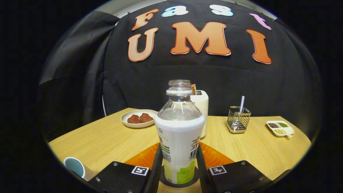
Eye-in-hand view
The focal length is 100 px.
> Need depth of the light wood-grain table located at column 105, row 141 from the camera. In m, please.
0.241 m
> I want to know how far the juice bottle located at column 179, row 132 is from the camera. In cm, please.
8.4 cm
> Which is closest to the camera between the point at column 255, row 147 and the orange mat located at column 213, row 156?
the orange mat located at column 213, row 156
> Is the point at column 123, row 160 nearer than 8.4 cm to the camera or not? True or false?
false
